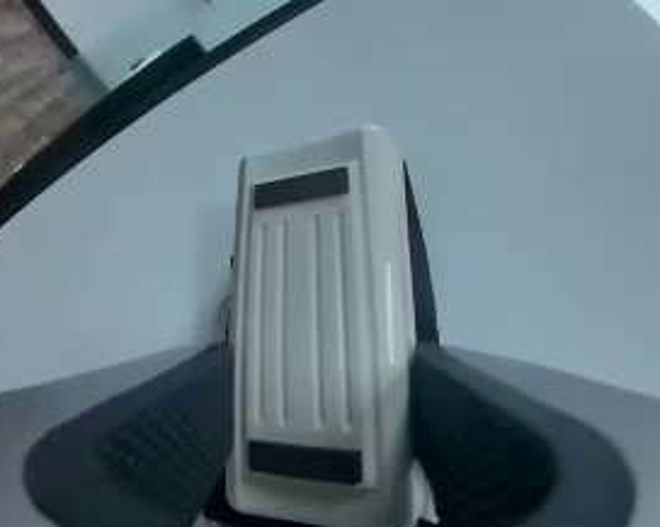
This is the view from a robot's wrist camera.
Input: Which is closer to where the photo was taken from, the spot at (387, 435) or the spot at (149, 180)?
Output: the spot at (387, 435)
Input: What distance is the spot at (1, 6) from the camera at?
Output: 1270 mm
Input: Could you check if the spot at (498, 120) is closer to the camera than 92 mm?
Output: nope
